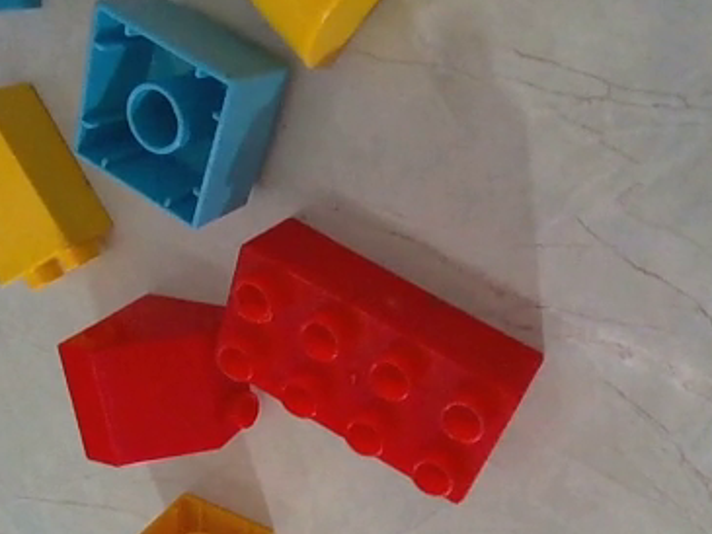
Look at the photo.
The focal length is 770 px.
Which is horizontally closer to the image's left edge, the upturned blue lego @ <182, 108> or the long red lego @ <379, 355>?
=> The upturned blue lego
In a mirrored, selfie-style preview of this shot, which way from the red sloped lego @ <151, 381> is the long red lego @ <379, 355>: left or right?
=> Left
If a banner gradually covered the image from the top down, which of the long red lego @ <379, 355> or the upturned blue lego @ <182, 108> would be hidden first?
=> The upturned blue lego
